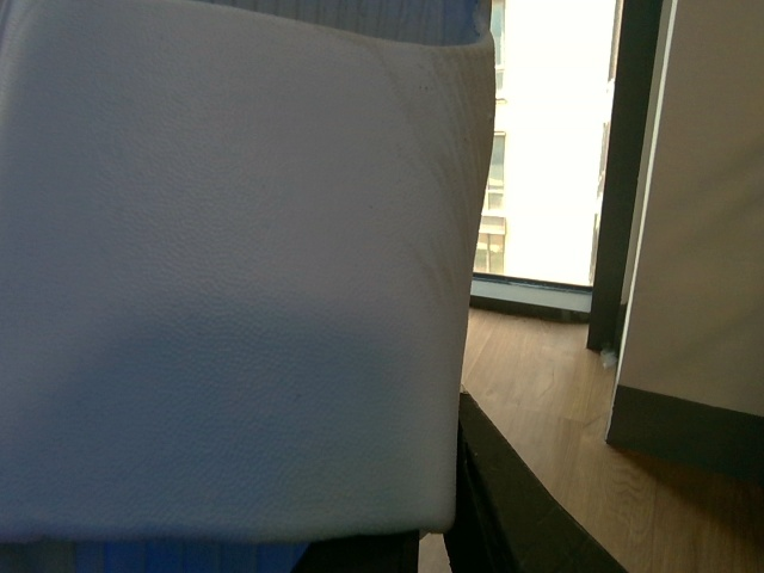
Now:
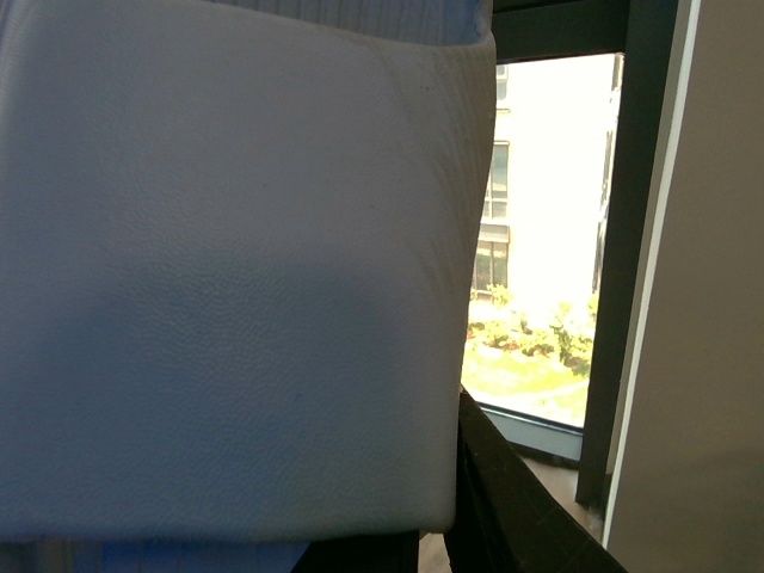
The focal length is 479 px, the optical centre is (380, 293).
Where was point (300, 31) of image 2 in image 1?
moved
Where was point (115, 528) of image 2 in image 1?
on the gripper
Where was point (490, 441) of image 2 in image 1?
on the gripper
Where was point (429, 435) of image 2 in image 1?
on the gripper
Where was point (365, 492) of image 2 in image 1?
on the gripper
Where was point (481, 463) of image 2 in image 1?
on the gripper
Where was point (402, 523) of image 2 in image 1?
on the gripper
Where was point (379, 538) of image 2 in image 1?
on the gripper
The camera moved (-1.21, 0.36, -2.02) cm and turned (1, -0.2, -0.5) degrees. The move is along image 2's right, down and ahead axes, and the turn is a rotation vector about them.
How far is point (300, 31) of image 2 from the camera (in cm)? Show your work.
Match in image 1: it moved, so can't triangulate
Estimated depth ≈ 6.7 cm
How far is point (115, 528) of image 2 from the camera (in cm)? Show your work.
Match in image 1: it moves with the camera, so can't triangulate
Estimated depth ≈ 6.3 cm
